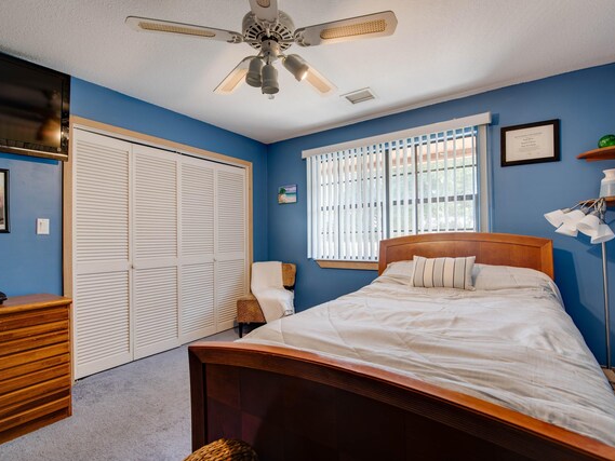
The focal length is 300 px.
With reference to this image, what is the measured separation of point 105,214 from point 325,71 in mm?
2291

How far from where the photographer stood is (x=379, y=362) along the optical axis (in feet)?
3.42

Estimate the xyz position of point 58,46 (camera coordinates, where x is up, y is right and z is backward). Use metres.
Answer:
(1.27, -1.71, -2.15)

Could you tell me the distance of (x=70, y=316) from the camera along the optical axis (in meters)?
2.12

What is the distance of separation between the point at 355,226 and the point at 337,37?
226cm

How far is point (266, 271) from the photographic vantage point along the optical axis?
399 cm

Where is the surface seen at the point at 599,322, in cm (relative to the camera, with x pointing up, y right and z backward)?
(-73, 234, -230)

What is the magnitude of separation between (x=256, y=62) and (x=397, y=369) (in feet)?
5.30

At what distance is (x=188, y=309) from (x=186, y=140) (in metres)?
1.87

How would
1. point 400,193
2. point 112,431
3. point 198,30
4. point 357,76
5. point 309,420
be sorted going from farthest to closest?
point 400,193
point 357,76
point 112,431
point 198,30
point 309,420

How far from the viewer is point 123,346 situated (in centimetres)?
284

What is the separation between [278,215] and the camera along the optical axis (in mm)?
4284

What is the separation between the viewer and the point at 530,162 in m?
2.56

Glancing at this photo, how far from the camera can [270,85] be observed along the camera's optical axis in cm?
164

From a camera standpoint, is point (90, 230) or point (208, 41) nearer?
point (208, 41)

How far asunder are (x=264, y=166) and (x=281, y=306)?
2.09 metres

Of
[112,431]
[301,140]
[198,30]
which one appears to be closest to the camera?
[198,30]

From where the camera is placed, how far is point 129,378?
2564 millimetres

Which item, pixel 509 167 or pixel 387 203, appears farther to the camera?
pixel 387 203

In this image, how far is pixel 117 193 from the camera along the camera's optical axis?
9.29ft

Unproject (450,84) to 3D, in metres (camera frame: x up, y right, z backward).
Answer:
(1.32, 1.30, -2.65)

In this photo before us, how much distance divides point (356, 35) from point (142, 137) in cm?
238

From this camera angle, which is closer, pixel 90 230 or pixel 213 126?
pixel 90 230
